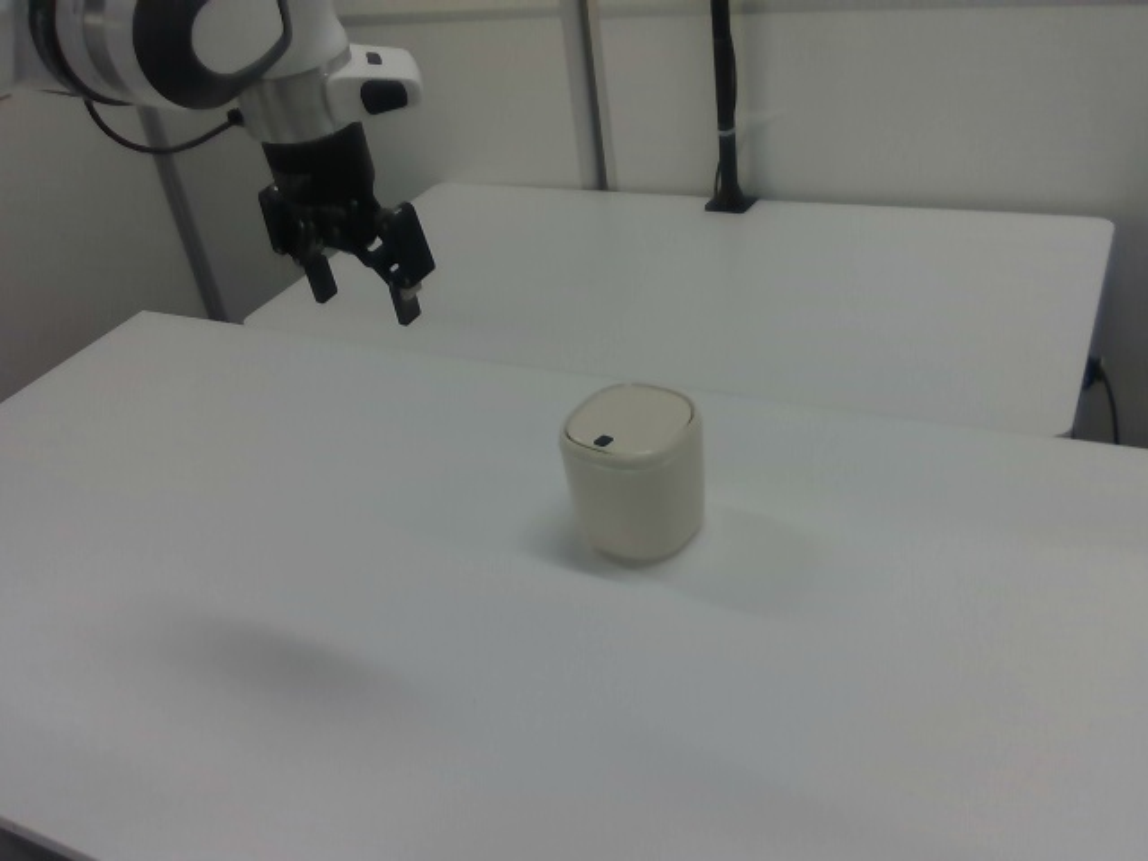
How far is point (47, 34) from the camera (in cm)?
67.0
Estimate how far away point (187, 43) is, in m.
0.640
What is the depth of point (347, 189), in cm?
80.4
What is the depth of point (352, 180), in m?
0.804
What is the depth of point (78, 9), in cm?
65.0
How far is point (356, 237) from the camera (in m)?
0.836
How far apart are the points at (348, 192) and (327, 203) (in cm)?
1.8
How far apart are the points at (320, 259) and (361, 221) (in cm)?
10.1
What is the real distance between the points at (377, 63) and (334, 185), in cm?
9.2
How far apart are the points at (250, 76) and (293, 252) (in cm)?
23.0
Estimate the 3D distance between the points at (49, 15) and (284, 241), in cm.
26.2
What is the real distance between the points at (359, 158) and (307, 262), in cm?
12.8
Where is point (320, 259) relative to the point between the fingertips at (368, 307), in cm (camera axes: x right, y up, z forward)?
-4.1, 4.1, 0.1
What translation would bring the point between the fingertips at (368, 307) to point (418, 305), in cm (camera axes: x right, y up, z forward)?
4.7, -0.2, -3.3
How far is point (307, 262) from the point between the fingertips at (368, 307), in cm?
6.1
